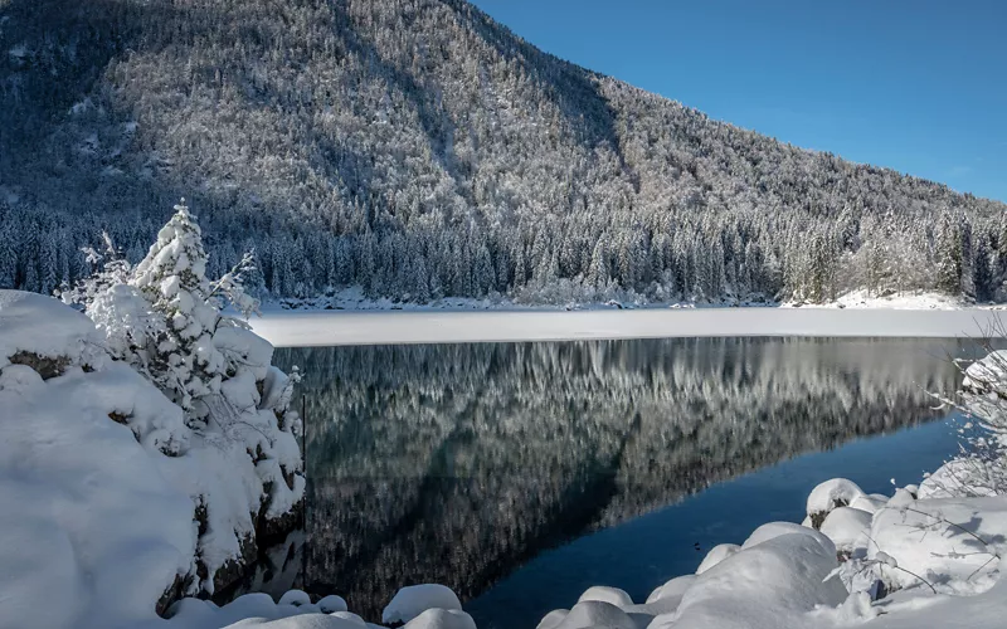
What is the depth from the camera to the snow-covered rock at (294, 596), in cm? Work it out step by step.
Edges: (279, 600), (311, 603)
True span across the line of sight ~ 39.2 cm
Apparent span = sqrt((311 - 279)**2 + (603 - 600)**2) = 32 px
Focal length ~ 620 px
Depth = focal length * true span / apparent span = 620 * 39.2 / 32 = 759.5 cm
